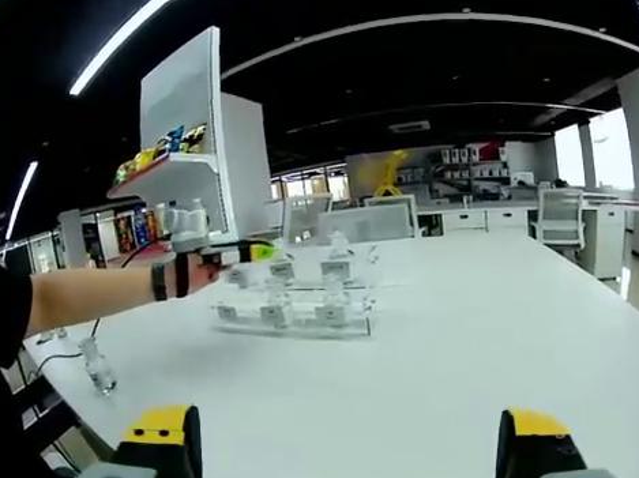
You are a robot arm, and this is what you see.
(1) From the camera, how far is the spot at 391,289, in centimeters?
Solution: 63.1
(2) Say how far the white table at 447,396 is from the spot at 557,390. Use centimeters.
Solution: 13.4
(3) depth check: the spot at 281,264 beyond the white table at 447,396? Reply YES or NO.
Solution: YES
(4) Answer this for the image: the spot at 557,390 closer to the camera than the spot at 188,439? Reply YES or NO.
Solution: NO
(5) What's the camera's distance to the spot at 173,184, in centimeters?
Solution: 139.9
